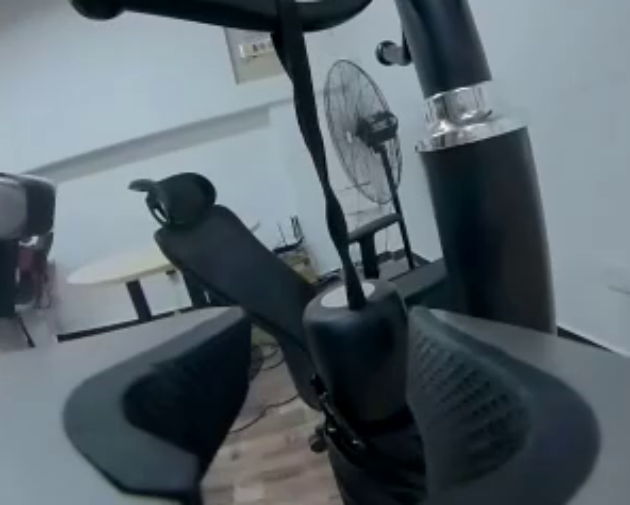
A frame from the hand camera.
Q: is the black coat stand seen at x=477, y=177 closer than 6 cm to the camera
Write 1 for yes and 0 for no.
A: 0
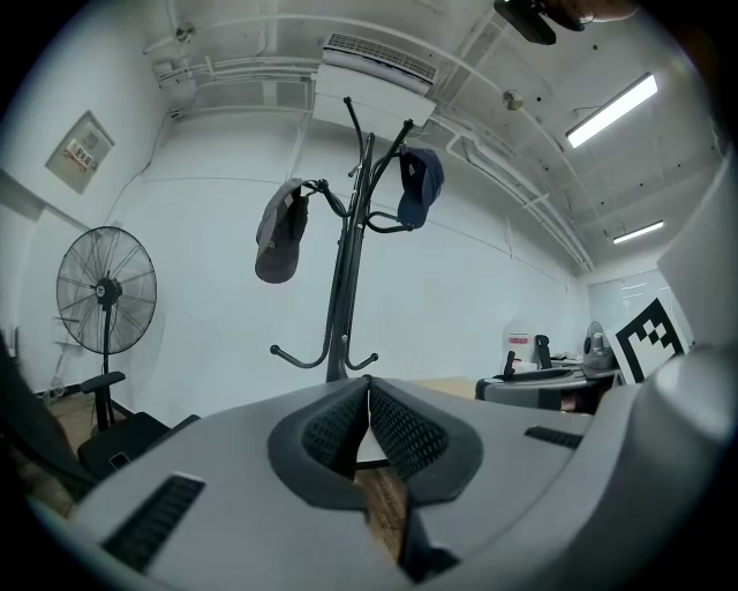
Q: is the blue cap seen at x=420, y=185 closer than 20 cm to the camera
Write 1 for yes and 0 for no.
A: 0
